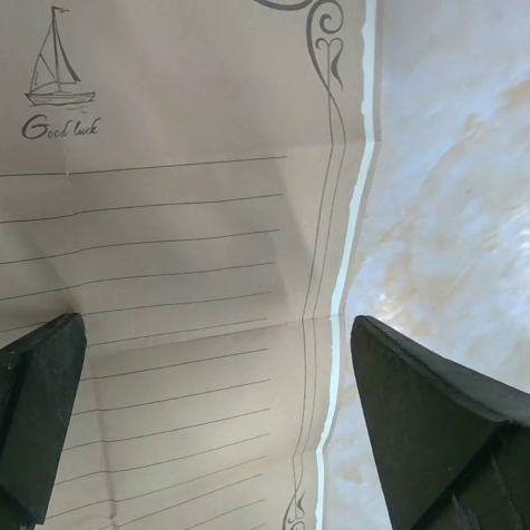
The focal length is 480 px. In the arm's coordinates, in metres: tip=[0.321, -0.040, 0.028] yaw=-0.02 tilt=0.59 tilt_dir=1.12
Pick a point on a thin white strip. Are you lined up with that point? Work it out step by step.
Thin white strip: pixel (367, 30)
Where the gripper would land: (202, 310)
Gap right in the picture ≈ 0.051 m
Gap up in the picture ≈ 0.087 m
Picture right, in the arm's axes = (cos(yaw), sin(yaw)) = (cos(-0.02), sin(-0.02)) = (1.000, -0.020)
Picture up, in the arm's axes = (-sin(yaw), cos(yaw)) = (0.020, 1.000)
Move = gap right × picture right + gap up × picture up = 0.051 × (1.000, -0.020) + 0.087 × (0.020, 1.000) = (0.053, 0.086) m
Target = tip + move = (0.321, -0.040) + (0.053, 0.086) = (0.374, 0.046) m
Distance to move = √(0.053² + 0.086²) = 0.101 m
Lined up (within 0.02 m)? 0.101 ≥ 0.02, so no
